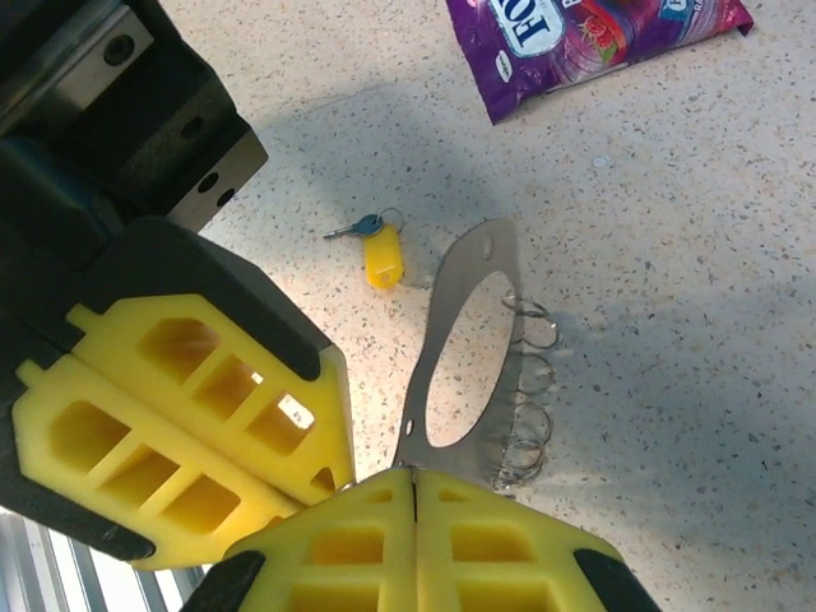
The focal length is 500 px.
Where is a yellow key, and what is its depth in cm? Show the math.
Pixel: (380, 247)
Edges: (365, 258), (401, 253)
Size in the image = √((401 - 365)² + (258 - 253)²) = 36 px
Physical size ≈ 2.1 cm
Distance from the camera = focal length · physical size / size in the image = 500 · 2.1 / 36 = 29.2 cm
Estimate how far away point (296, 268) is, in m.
0.312
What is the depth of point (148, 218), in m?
0.076
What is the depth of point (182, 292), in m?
0.080
